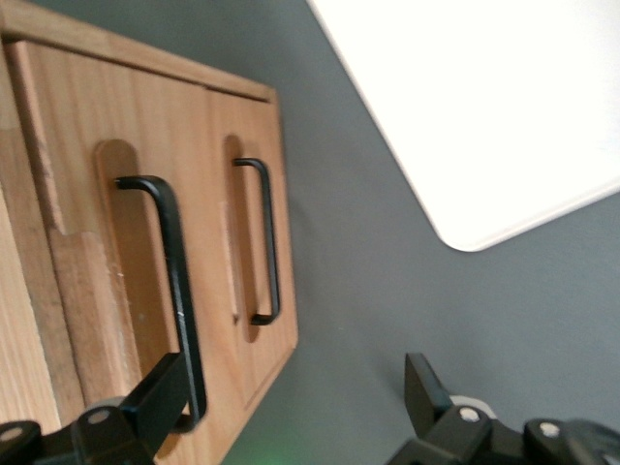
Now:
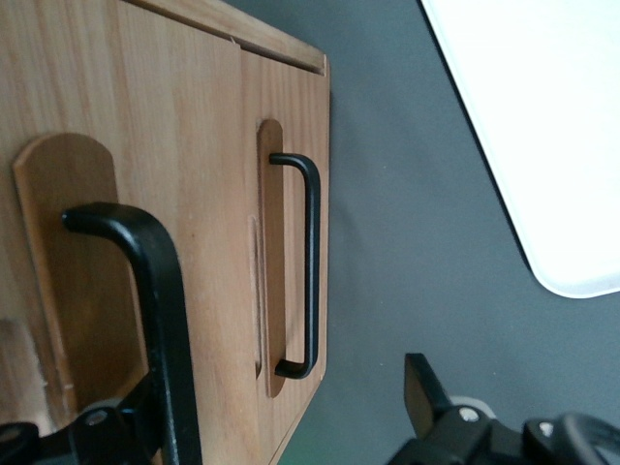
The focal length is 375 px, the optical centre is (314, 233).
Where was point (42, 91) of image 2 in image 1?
[103, 118]
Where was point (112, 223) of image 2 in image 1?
[144, 181]
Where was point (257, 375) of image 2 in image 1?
[235, 321]
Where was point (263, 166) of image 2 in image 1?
[229, 167]
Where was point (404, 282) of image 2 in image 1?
[350, 257]
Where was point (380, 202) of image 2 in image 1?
[325, 196]
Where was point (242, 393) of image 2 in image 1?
[225, 330]
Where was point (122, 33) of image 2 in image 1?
[138, 86]
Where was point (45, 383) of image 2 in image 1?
[109, 272]
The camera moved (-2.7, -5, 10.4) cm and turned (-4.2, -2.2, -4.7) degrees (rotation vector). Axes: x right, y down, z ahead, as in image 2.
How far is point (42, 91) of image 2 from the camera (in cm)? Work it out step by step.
Same point in image 1: (103, 118)
Lens distortion: small
With the camera's turn undone = (103, 118) rotated by (4.2, 2.2, 4.7) degrees = (127, 73)
Disparity in x = 127 − 42 = 85 px
Pixels from centre = 127 − 314 = -187 px
Depth = (focal length × move right − pixels from centre × move ahead) ÷ disparity = (375 × (-2.7) − (-187) × 10.4) ÷ 85 = (-1012.5 − (-1944.8)) ÷ 85 = 932.3 ÷ 85 = 11.0 cm
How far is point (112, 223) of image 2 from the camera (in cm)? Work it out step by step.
Same point in image 1: (144, 181)
Lens distortion: small
With the camera's turn undone = (144, 181) rotated by (4.2, 2.2, 4.7) degrees = (165, 141)
Disparity in y = 141 − 223 = -82 px
Pixels from centre = 141 − 233 = -92 px
Depth = (focal length × move down − pixels from centre × move ahead) ÷ disparity = (375 × (-5) − (-92) × 10.4) ÷ (-82) = (-1875 − (-956.8)) ÷ (-82) = -918.2 ÷ (-82) = 11.2 cm
